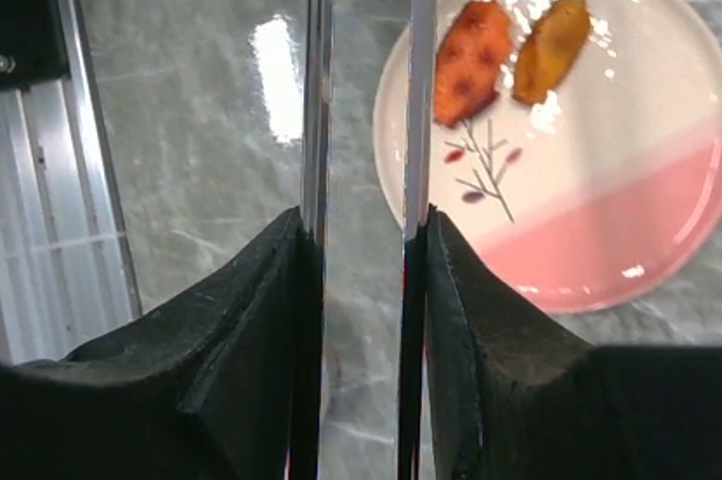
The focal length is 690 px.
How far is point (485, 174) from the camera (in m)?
0.41
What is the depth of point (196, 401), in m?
0.06
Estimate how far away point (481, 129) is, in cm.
40.6
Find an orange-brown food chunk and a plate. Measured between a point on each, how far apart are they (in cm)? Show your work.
Orange-brown food chunk: at (472, 52), depth ~ 38.8 cm
Plate: at (585, 194), depth ~ 39.9 cm
Difference in the image plane ~ 10.6 cm
Depth difference = 39.9 - 38.8 = 1.1 cm
Distance = sqrt(difference in the image plane**2 + depth difference**2) = sqrt(10.6**2 + 1.1**2) = 10.7 cm
